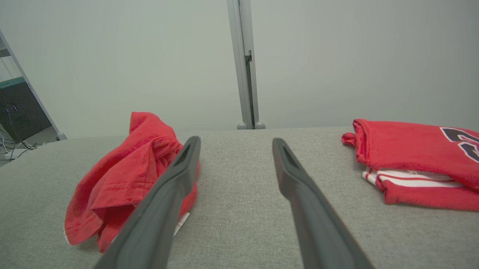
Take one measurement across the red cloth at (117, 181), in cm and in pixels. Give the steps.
Real size ≈ 15.9 cm
Opposite edges: (71, 244), (162, 122)
Size in pixels = √((162 − 71)² + (244 − 122)²) = 152 px
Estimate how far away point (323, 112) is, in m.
0.633
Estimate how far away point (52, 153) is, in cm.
44.5
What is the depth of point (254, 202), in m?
0.224
